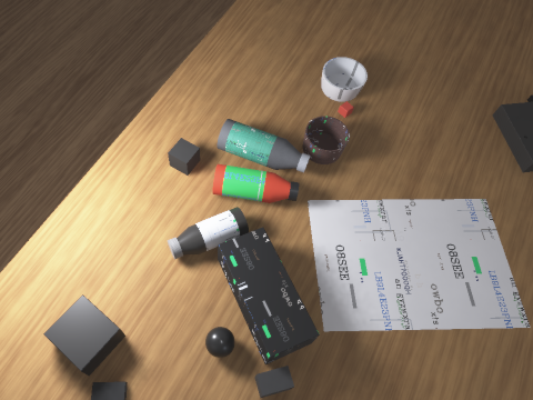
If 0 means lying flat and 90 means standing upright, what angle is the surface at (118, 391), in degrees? 1
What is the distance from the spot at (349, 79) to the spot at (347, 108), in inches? 3
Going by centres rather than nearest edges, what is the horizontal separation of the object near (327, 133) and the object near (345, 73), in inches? 6
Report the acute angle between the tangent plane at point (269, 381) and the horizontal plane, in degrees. 0
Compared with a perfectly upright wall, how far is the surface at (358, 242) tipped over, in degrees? 90
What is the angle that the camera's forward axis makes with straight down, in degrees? 30
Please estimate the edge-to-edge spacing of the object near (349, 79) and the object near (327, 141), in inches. 3
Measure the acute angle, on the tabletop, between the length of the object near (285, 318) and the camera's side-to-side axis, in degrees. 64
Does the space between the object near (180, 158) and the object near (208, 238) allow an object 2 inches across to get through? Yes.
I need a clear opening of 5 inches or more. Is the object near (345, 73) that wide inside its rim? No.
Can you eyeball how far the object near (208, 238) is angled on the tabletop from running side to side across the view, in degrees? 28
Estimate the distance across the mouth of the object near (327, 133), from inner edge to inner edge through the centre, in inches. 3
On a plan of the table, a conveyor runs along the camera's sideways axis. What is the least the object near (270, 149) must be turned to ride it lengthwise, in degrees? 21
